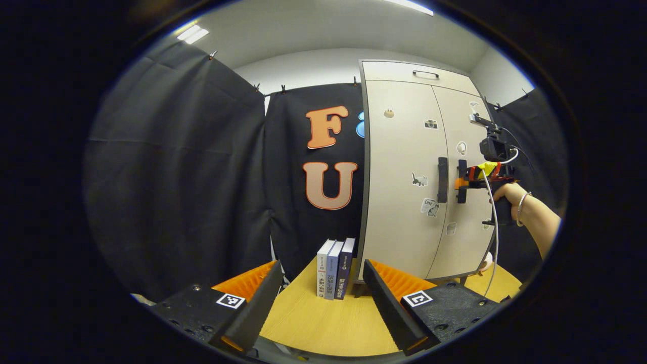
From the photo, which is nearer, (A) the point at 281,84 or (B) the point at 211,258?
(B) the point at 211,258

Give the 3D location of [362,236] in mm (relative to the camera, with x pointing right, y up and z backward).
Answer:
(130, -182, -476)

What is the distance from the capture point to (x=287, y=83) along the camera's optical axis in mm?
1006

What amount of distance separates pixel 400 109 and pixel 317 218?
2.689 ft

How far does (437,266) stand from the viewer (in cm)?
38.7

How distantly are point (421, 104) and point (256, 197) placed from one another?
40.41 inches

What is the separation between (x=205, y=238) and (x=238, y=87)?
3.101 ft

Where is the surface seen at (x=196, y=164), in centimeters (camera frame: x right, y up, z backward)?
(-53.3, 10.4, -53.6)

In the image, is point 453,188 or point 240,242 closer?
point 453,188

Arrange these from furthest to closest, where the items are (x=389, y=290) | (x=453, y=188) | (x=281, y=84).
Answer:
1. (x=281, y=84)
2. (x=453, y=188)
3. (x=389, y=290)

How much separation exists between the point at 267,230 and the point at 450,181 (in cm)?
107.8

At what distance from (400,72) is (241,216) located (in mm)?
1152

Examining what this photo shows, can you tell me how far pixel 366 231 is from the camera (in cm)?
47.3

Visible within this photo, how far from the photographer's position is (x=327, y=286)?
1.675ft

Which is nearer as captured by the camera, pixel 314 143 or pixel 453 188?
pixel 453 188

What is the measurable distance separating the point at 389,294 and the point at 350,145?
0.910 meters

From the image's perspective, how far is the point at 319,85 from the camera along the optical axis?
945 mm

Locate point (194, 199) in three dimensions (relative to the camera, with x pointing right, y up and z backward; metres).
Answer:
(-0.537, -0.067, -0.533)

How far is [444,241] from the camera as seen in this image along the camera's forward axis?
387 millimetres

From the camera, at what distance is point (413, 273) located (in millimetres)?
420

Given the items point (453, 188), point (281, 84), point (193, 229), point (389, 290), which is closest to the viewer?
point (389, 290)

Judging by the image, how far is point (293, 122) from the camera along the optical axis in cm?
98.9

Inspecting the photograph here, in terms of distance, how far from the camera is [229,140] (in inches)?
28.82
